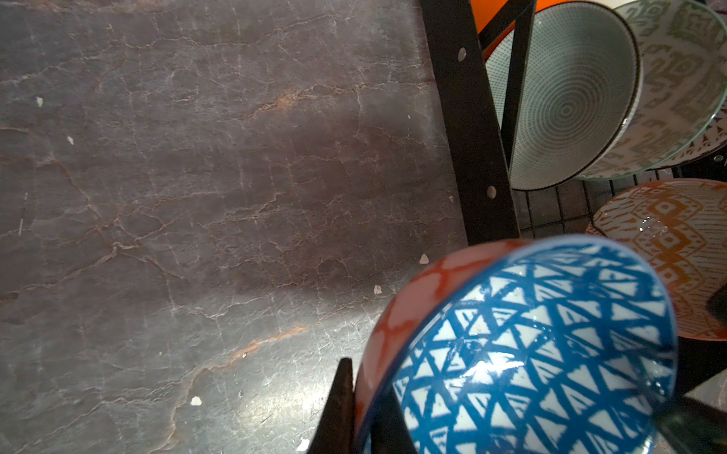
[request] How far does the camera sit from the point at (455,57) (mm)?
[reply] ~189mm
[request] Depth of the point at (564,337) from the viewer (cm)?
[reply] ~11.0cm
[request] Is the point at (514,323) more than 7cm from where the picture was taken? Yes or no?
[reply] yes
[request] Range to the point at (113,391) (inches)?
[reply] ~6.3in
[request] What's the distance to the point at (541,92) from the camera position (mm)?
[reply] ~191mm
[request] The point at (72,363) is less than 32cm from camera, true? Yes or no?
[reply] yes
